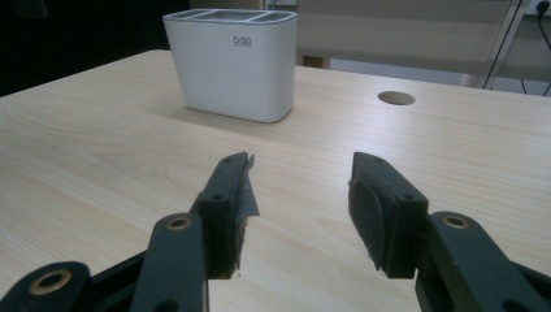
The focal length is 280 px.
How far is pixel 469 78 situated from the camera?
4.828ft

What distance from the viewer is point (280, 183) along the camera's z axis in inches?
9.72

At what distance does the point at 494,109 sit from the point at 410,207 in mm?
379

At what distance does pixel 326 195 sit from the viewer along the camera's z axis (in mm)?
233

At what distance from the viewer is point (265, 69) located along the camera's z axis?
0.29 meters

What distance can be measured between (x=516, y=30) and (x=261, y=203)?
1.53 metres

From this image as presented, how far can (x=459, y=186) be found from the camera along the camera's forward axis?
0.24m

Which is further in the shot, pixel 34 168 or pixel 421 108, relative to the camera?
pixel 421 108

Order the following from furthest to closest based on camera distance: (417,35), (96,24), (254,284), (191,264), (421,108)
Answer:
1. (417,35)
2. (96,24)
3. (421,108)
4. (254,284)
5. (191,264)

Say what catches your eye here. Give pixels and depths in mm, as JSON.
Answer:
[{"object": "holder", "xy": [231, 61], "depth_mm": 303}]

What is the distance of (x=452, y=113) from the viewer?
1.138 feet

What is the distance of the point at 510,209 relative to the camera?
21.4 cm

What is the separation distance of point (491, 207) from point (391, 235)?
198 mm

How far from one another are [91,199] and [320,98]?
29.4 cm

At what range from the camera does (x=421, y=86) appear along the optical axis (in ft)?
1.39

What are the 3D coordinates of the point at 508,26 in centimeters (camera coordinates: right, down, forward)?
(99.7, -55.1, 119.7)

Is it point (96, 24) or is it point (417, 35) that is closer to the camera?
point (96, 24)

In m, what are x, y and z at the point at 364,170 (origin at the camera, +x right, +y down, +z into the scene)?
(0.029, 0.005, 0.092)
